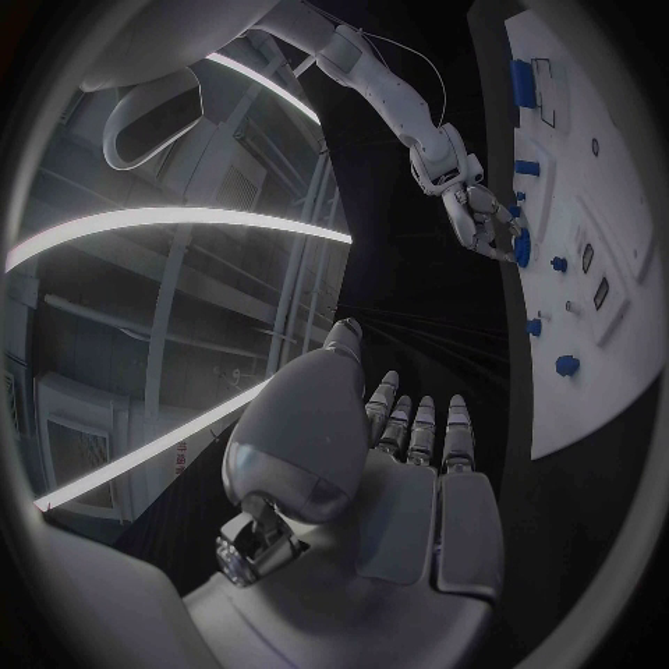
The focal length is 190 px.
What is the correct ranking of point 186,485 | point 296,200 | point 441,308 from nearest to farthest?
point 186,485
point 441,308
point 296,200

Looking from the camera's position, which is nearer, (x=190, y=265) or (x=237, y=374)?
(x=190, y=265)

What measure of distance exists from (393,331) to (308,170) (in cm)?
269.9

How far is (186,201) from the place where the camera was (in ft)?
4.834

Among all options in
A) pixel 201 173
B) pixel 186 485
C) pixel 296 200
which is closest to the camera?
pixel 186 485

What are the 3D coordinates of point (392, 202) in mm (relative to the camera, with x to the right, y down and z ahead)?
(410, -798, 1236)

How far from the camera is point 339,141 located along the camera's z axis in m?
1.157

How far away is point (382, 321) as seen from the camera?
51.83 inches

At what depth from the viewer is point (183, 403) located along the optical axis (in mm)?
1769

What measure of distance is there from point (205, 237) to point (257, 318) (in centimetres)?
100.7

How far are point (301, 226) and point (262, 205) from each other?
945 millimetres

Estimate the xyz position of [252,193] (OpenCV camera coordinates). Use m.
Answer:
(-1.130, -1.526, 2.078)

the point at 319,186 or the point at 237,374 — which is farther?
the point at 319,186

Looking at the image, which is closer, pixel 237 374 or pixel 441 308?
pixel 441 308

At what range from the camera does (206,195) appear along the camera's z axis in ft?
5.418

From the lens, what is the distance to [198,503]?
0.568 m

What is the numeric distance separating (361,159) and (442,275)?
2.963 feet

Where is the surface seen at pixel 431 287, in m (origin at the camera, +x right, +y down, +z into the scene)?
(0.624, -0.255, 1.139)

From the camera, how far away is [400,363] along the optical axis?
1095 millimetres

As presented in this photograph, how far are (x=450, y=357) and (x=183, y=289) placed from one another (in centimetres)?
238.9

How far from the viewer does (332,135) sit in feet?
3.767

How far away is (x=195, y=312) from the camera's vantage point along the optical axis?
1.726 m

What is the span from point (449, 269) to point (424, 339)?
1.365 ft
